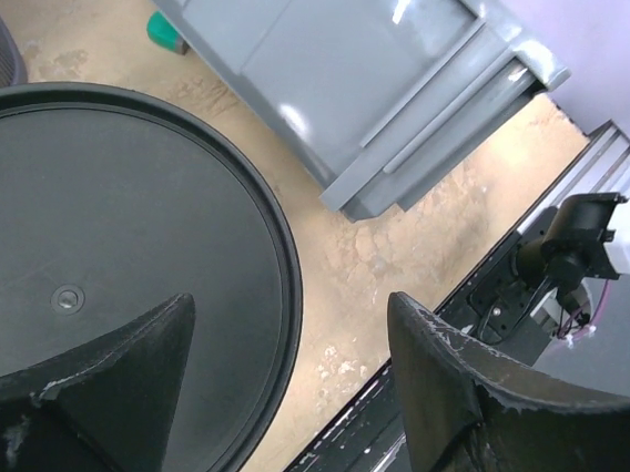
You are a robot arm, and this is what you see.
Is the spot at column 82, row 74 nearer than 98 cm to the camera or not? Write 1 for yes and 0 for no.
1
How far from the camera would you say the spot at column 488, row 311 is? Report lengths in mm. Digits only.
521
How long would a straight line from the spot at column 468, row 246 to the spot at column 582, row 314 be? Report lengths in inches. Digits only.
6.6
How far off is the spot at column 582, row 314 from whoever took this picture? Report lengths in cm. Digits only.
55.0
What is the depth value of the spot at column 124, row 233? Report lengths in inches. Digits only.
9.0
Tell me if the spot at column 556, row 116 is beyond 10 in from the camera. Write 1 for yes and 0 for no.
1
